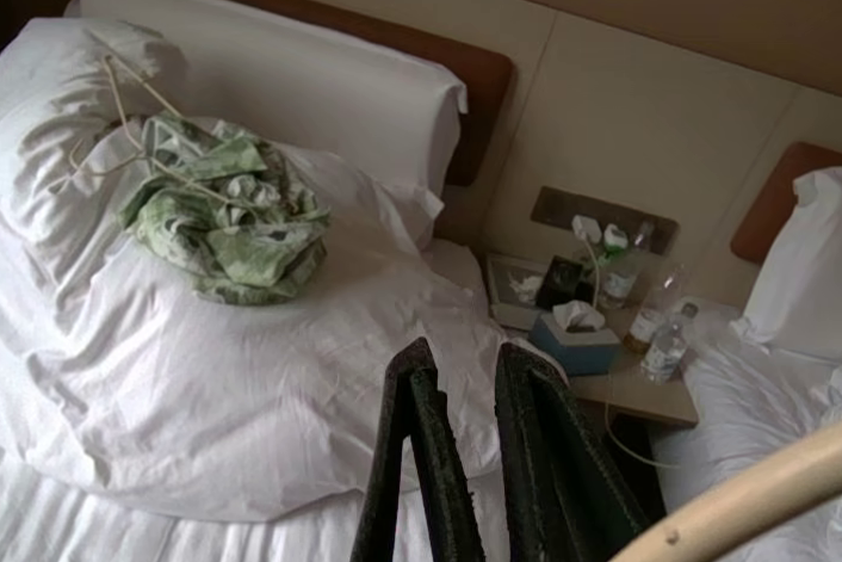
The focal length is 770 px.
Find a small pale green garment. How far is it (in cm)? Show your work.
Position in the image: (226, 214)
Edge pixels: (142, 139), (306, 281)
Size in pixels = √((306 − 142)² + (281 − 139)²) = 217 px
Actual size ≈ 28.3 cm
Depth = focal length × actual size ÷ size in pixels = 770 × 28.3 ÷ 217 = 100.4 cm
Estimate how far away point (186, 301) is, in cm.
96.2
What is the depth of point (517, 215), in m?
1.81
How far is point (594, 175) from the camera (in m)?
1.75
